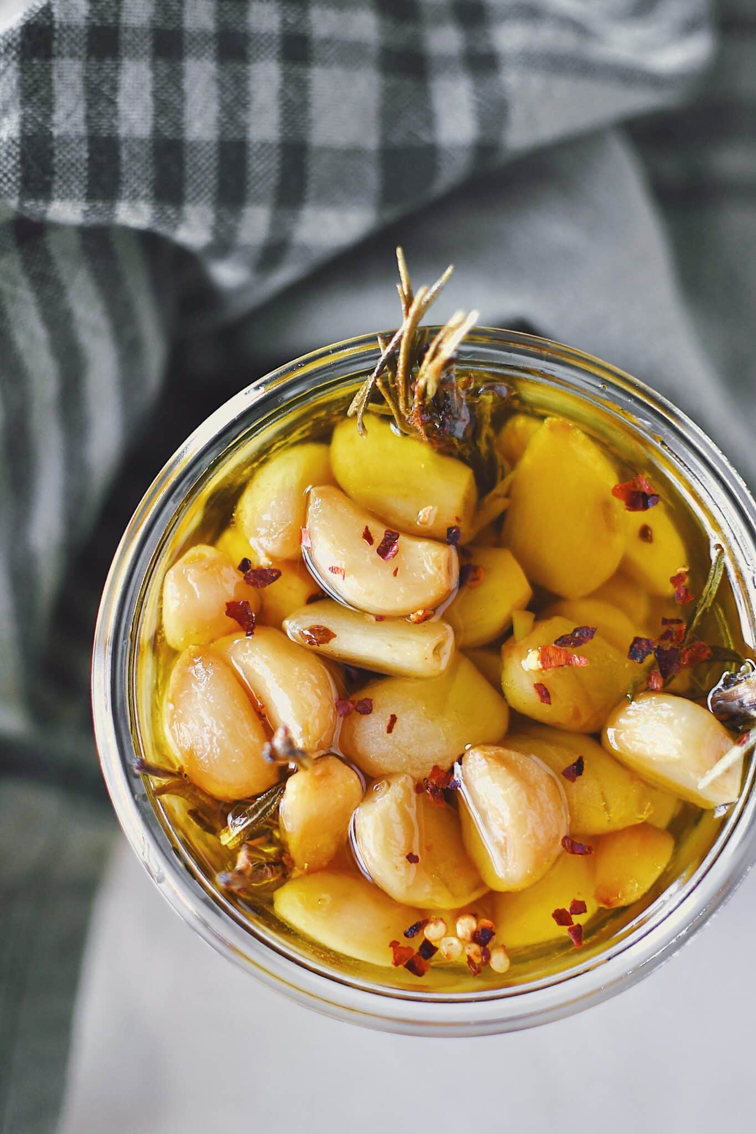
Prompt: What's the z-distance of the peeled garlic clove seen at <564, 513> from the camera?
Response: about 19.3cm

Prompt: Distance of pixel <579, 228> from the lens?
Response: about 23.7cm

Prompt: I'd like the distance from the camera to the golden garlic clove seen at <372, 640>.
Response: about 18.8cm

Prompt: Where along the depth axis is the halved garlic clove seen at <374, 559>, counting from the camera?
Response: about 18.7cm

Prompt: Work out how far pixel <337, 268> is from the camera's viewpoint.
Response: about 24.0cm

